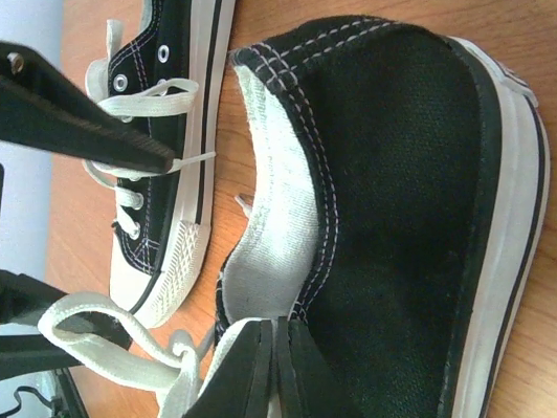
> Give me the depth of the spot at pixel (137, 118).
That's 23.2 cm.
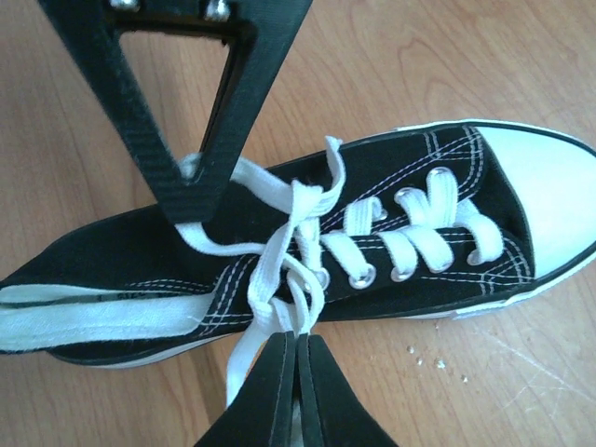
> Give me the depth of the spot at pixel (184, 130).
That's 19.8 cm.
